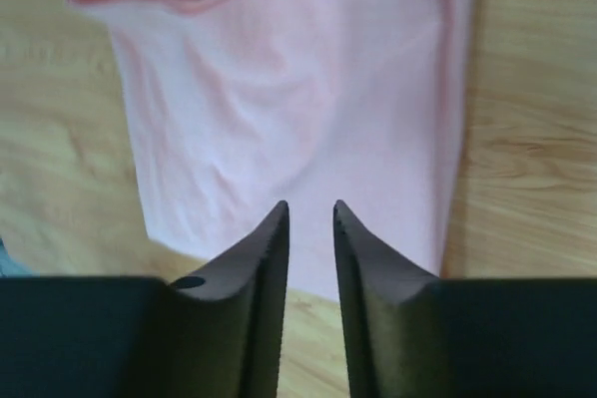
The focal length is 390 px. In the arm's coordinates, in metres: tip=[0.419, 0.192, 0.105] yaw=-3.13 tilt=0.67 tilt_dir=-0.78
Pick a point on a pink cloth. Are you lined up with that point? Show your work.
Pink cloth: pixel (292, 54)
Where the gripper would land if lowered vertically: (384, 143)
Gap right in the picture: about -0.058 m
Gap up in the picture: about 0.045 m
Picture right, in the arm's axes = (cos(yaw), sin(yaw)) = (cos(-3.13), sin(-3.13)) = (-1.000, -0.012)
Picture up, in the arm's axes = (-sin(yaw), cos(yaw)) = (0.012, -1.000)
Move = gap right * picture right + gap up * picture up = -0.058 * (-1.000, -0.012) + 0.045 * (0.012, -1.000) = (0.059, -0.044) m
Goal = tip + move = (0.419, 0.192) + (0.059, -0.044) = (0.478, 0.148) m
Length of the move = sqrt(0.059^2 + (-0.044)^2) = 0.074 m
Lined up (within 0.02 m)? 0.074 >= 0.02, so no
